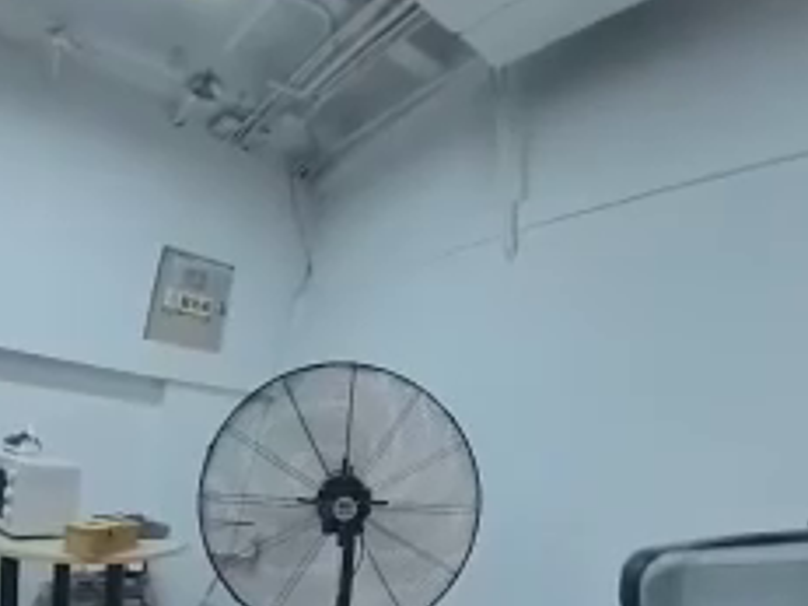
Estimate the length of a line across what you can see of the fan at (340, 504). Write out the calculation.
Real span ≈ 77.9 cm
Edge pixels: (201, 504), (477, 504)
Span in pixels = 477 - 201 = 276 px
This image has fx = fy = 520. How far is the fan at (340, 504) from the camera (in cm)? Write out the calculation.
Depth = focal length × real span / span in pixels = 520 × 77.9 / 276 = 146.8 cm
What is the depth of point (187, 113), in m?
2.835
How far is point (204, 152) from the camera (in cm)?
305.3
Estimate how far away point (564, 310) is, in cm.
197.8
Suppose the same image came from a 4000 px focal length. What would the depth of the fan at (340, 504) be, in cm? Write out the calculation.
Depth = focal length × real span / span in pixels = 4000 × 77.9 / 276 = 1129.0 cm
